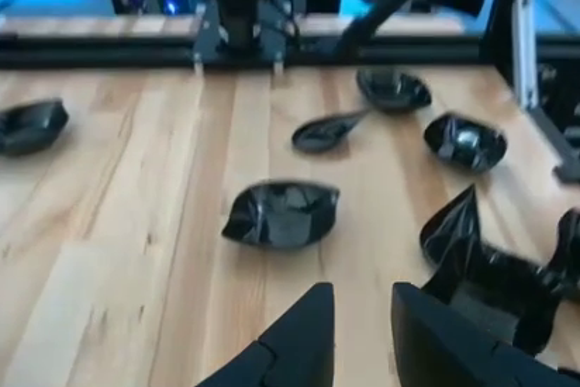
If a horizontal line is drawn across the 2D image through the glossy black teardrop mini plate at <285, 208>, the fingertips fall below it.
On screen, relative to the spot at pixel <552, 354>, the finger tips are higher.
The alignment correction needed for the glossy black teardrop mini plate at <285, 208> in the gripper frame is 4.4 centimetres left and 6.2 centimetres down.
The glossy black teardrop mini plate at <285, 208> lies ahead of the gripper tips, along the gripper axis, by 27.0 centimetres.
